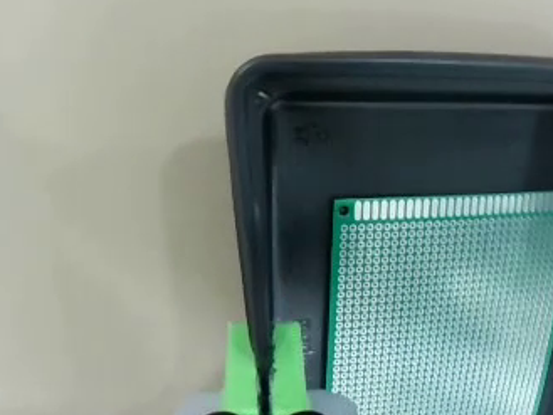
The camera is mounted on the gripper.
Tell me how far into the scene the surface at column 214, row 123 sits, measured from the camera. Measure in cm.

15.8 cm or so.

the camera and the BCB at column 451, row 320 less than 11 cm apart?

no

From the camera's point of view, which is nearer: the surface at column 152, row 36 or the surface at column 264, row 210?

The surface at column 264, row 210 is nearer the lens.

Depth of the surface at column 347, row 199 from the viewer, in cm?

Maybe 15.1 cm.

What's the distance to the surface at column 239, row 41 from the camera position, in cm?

The surface at column 239, row 41 sits about 15.2 cm away.

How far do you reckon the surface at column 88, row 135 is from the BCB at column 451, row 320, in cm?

Somewhere around 11.2 cm.

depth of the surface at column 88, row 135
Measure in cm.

Roughly 15.6 cm from the viewpoint.

